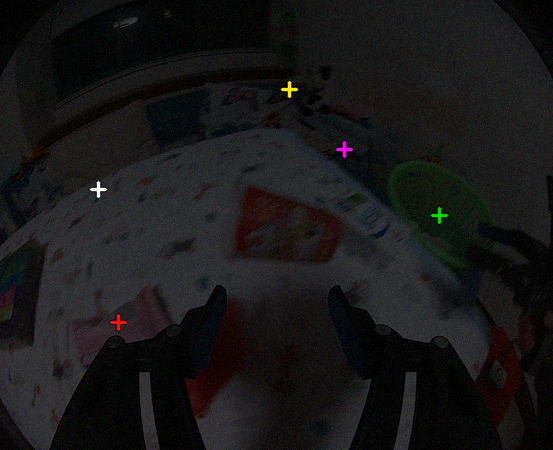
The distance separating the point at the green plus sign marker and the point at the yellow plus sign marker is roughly 119.5 cm.
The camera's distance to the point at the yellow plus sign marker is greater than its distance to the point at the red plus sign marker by 99.8 cm.
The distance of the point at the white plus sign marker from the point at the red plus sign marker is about 36.7 cm.
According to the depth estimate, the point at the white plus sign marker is 34.8 cm from the camera.
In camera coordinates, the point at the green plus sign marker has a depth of 42.4 cm.
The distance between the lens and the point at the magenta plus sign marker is 104.4 cm.
